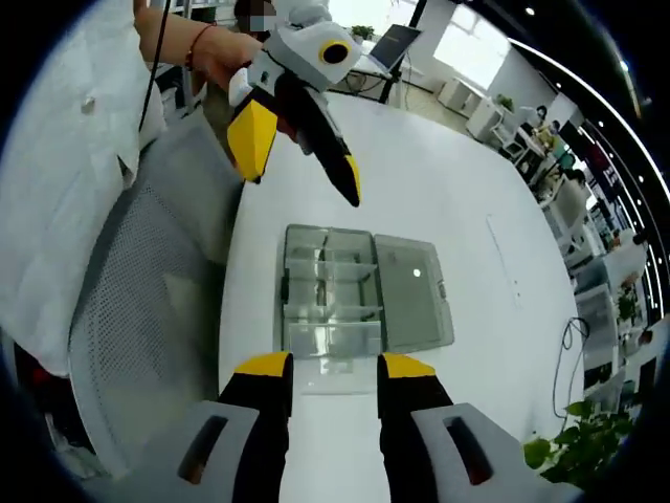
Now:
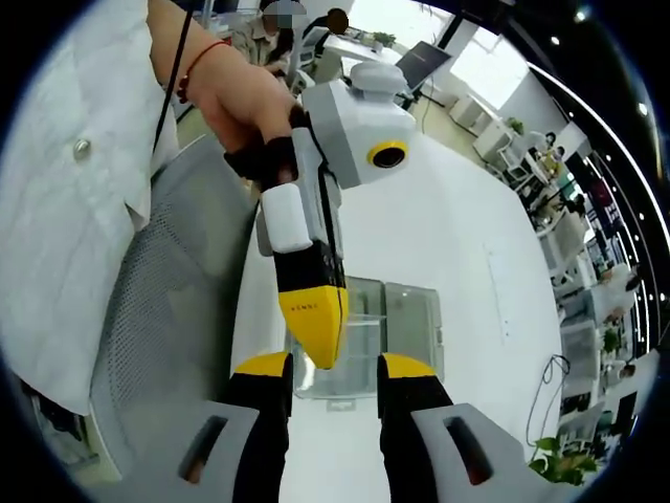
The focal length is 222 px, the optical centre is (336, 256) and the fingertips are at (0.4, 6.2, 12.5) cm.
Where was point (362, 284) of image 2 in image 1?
[351, 238]
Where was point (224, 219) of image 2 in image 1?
[211, 190]
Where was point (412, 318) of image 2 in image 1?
[409, 271]
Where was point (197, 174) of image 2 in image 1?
[184, 147]
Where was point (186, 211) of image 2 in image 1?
[173, 182]
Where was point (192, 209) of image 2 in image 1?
[178, 180]
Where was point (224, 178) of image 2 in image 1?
[210, 153]
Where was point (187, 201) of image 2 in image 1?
[174, 172]
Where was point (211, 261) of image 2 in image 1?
[198, 228]
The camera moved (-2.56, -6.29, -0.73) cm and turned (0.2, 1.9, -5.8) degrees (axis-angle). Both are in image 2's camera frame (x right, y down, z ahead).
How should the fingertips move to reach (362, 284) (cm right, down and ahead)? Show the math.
Match in image 1: (351, 238)
Lens distortion: small
With the camera's turn undone = (351, 238) rotated by (-0.2, -1.9, 5.8) degrees = (345, 240)
Shift in y = 240 - 284 = -44 px
Pixels from centre = 240 - 256 = -16 px
Depth = (focal length × move down - pixels from centre × move ahead) / shift = (222 × (-6.29) - (-16) × (-0.73)) / (-44) = (-1396.38 - 11.68) / (-44) = -1408.06 / (-44) = 32.0 cm
Right of the camera ≈ 3.9 cm
Down from the camera ≈ 4.1 cm
Offset = (right, down, depth) - fingertips = (3.9, 4.1, 32.0) - (0.4, 6.2, 12.5) = (3.5, -2.1, 19.5) cm
Between the fingers? no
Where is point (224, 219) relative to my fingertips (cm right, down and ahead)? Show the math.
Match in image 1: (211, 190)
Lens distortion: too large to triangulate
Depth ≈ 28.1 cm
Right of the camera ≈ -15.7 cm
Down from the camera ≈ -5.2 cm
Offset = (right, down, depth) - fingertips = (-15.7, -5.2, 28.1) - (0.4, 6.2, 12.5) = (-16.1, -11.4, 15.6) cm
Between the fingers? no
